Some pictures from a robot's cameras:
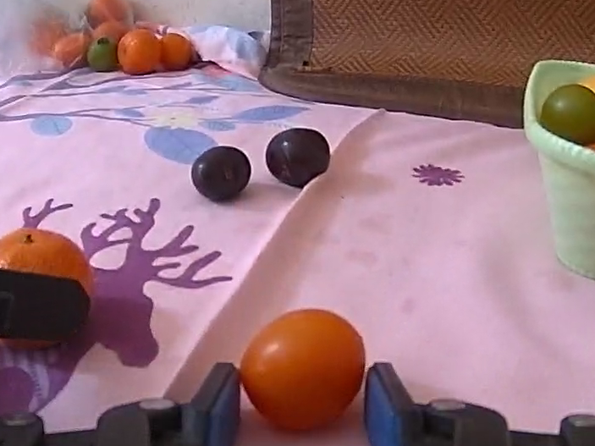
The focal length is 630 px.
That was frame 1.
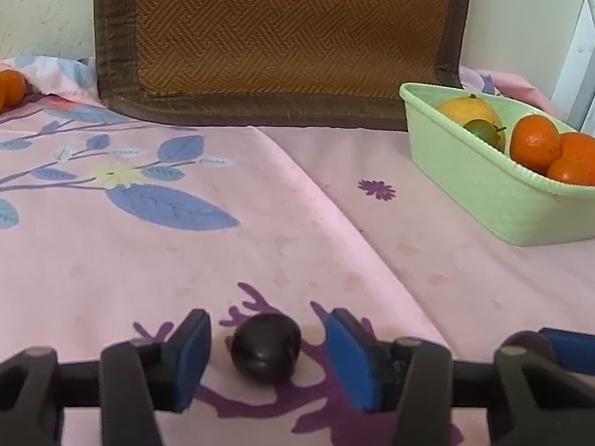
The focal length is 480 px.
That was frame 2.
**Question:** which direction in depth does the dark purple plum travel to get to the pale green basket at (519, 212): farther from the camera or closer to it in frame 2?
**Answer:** Farther.

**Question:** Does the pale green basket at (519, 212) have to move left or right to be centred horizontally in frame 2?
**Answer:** Left.

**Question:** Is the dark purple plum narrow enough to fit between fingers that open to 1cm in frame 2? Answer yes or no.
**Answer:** No.

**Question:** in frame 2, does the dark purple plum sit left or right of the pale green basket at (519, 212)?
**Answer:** Left.

